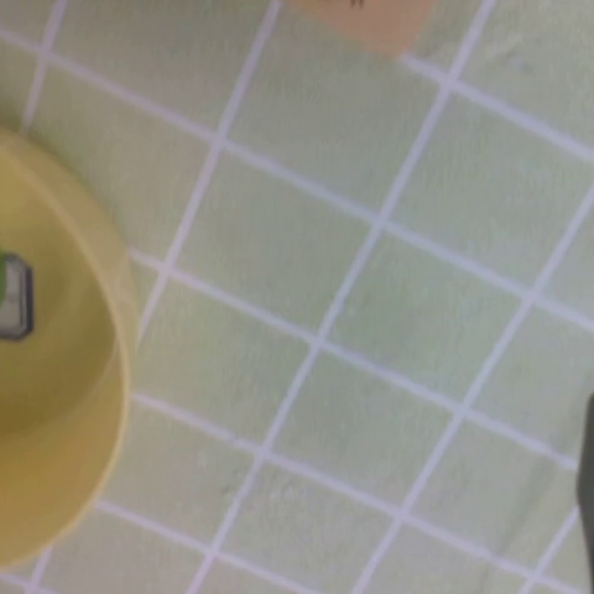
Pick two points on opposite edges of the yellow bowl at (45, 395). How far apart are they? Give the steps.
Physical size: about 10.0 cm
Opposite edges: (50, 159), (50, 541)
Size in the image = 541 - 159 = 382 px
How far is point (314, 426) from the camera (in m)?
0.236
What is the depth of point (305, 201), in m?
0.215
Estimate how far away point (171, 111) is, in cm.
20.9
